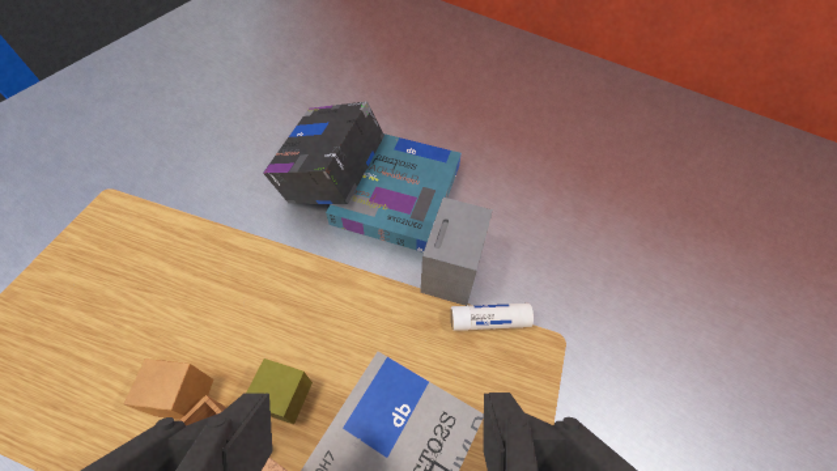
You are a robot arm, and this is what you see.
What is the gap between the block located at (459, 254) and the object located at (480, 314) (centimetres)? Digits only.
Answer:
0.5
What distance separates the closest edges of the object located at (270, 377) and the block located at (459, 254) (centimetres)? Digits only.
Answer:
12.2
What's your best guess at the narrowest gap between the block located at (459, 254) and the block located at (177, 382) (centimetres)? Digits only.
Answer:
18.9
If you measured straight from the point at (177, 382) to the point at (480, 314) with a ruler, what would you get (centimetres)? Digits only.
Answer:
23.7
